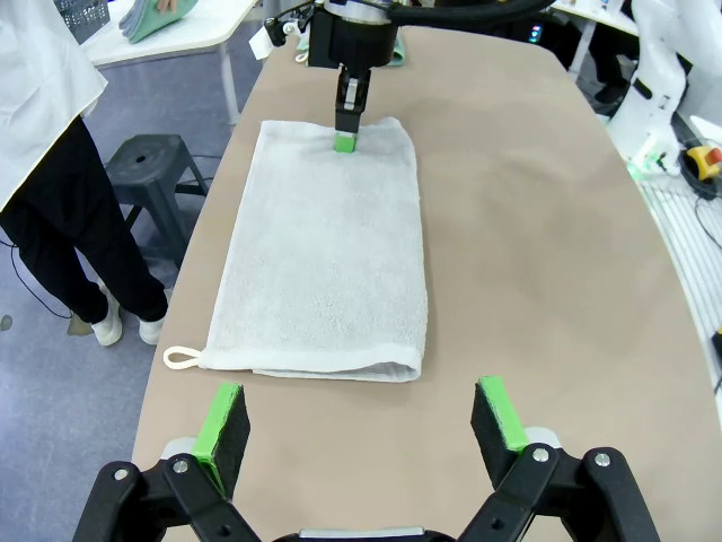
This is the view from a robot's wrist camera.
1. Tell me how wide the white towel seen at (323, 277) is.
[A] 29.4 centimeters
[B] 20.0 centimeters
B
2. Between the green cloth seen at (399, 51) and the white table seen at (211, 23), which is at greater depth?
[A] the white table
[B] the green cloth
A
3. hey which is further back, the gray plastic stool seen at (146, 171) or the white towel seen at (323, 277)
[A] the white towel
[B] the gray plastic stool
B
